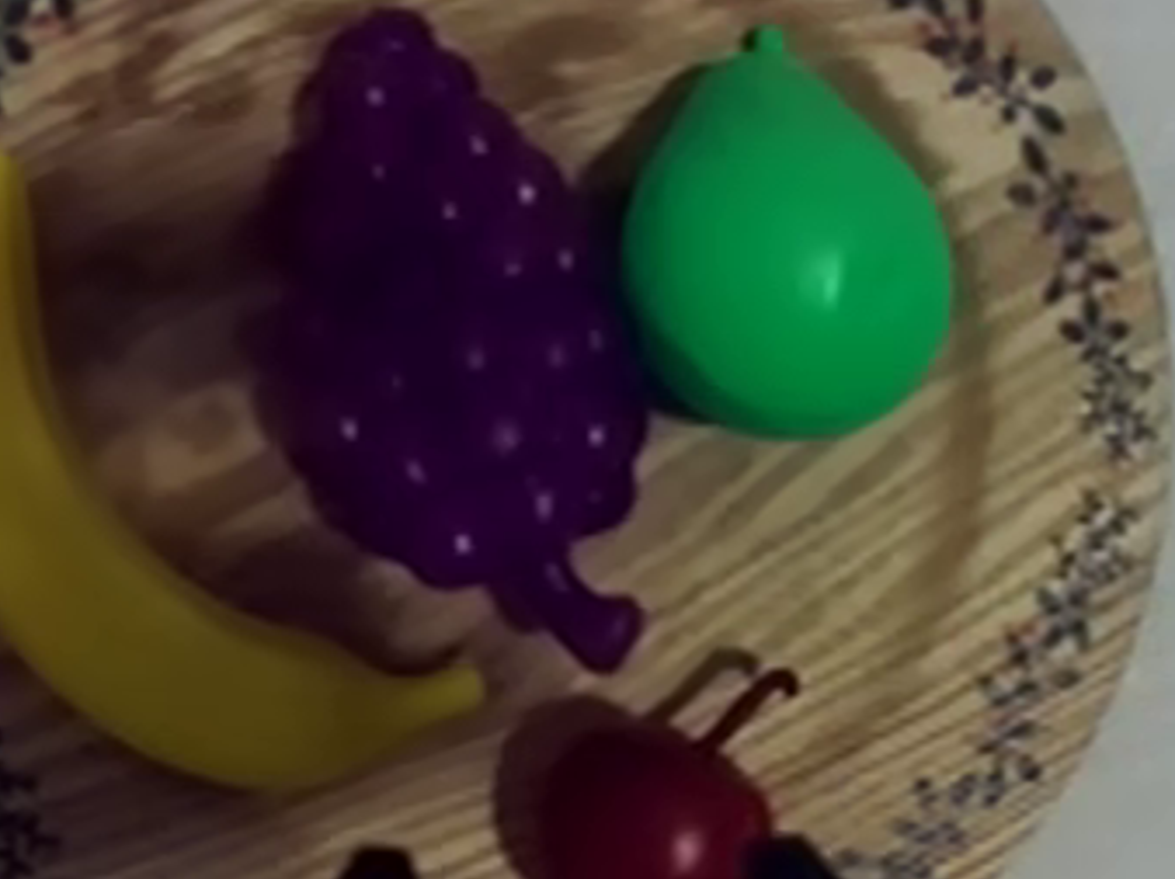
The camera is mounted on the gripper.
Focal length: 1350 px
Prompt: What's farther from the viewpoint: the wooden board at pixel (971, 634) or the pear at pixel (783, 248)?
Response: The wooden board

Prompt: How far back from the lens is the banana at pixel (81, 547)?
Response: 251 mm

Prompt: What would you say the width of the pear at pixel (783, 248) is?
Response: 71 mm

Prompt: In three-dimensional space, how far apart are the small red fruit at pixel (644, 832) and the pear at pixel (783, 248)?
Response: 119 mm

Prompt: what's the real distance the banana at pixel (81, 547) to the wooden board at pixel (971, 634)
Response: 202 mm

